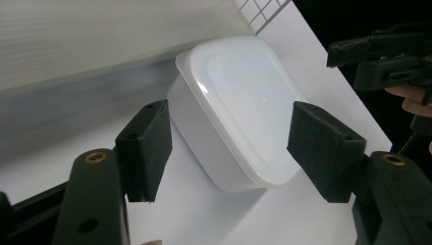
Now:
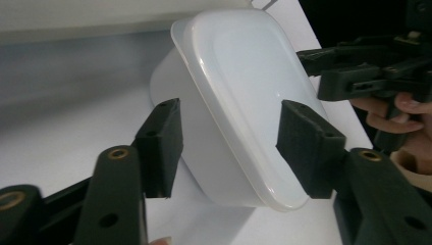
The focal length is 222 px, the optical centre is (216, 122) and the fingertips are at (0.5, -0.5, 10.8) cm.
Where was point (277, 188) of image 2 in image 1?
[264, 169]
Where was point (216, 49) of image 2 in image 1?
[210, 69]
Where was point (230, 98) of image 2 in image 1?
[222, 104]
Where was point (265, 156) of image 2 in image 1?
[253, 149]
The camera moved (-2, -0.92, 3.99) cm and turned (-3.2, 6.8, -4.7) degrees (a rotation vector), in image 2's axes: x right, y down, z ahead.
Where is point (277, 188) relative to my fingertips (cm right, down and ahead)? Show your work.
In image 1: (264, 169)
Lens distortion: small
With the camera's turn undone = (264, 169) rotated by (3.2, -6.8, 4.7) degrees = (233, 158)
Disparity in x = 233 − 277 = -44 px
Pixels from centre = 233 − 216 = 17 px
Depth = (focal length × move right − pixels from centre × move ahead) ÷ disparity = (222 × (-2) − 17 × 3.99) ÷ (-44) = (-444 − 67.83) ÷ (-44) = -511.83 ÷ (-44) = 11.6 cm
Right of the camera = (x − centre x) × depth ÷ focal length = (277 − 216) × 11.6 ÷ 222 = 3.2 cm
Down from the camera = (y − centre y) × depth ÷ focal length = (188 − 122) × 11.6 ÷ 222 = 3.4 cm
Offset = (right, down, depth) − fingertips = (3.2, 3.4, 11.6) − (0.5, -0.5, 10.8) = (2.7, 3.9, 0.8) cm
Would closing now pinch that exact spot? no
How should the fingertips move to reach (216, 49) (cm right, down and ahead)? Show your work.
In image 1: (210, 69)
Lens distortion: small
With the camera's turn undone = (210, 69) rotated by (3.2, -6.8, 4.7) degrees = (188, 54)
Disparity in x = 188 − 216 = -28 px
Pixels from centre = 188 − 216 = -28 px
Depth = (focal length × move right − pixels from centre × move ahead) ÷ disparity = (222 × (-2) − (-28) × 3.99) ÷ (-28) = (-444 − (-111.72)) ÷ (-28) = -332.28 ÷ (-28) = 11.9 cm
Right of the camera = (x − centre x) × depth ÷ focal length = (216 − 216) × 11.9 ÷ 222 = 0.0 cm
Down from the camera = (y − centre y) × depth ÷ focal length = (49 − 122) × 11.9 ÷ 222 = -3.9 cm
Offset = (right, down, depth) − fingertips = (0.0, -3.9, 11.9) − (0.5, -0.5, 10.8) = (-0.5, -3.4, 1.1) cm
Would closing now pinch that exact spot? no
